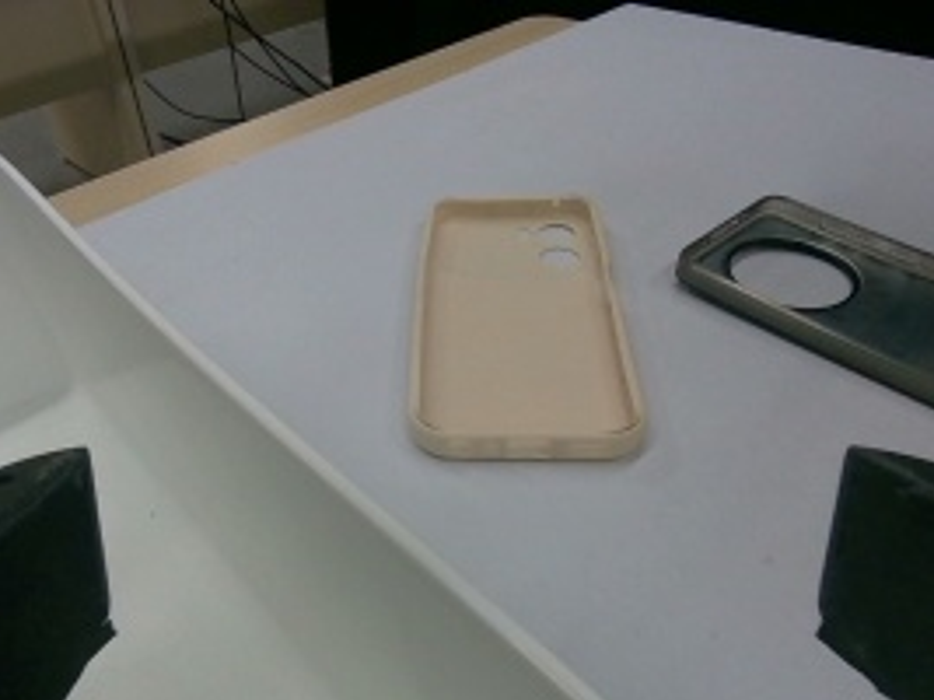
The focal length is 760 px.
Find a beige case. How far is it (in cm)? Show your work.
Pixel: (522, 358)
Edges: (414, 327), (620, 327)
Size in pixels = 620 - 414 = 206 px
Actual size ≈ 8.4 cm
Depth = focal length · actual size / size in pixels = 760 · 8.4 / 206 = 31.0 cm
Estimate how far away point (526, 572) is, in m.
0.227
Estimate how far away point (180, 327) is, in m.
0.329
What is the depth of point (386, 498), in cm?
25.1
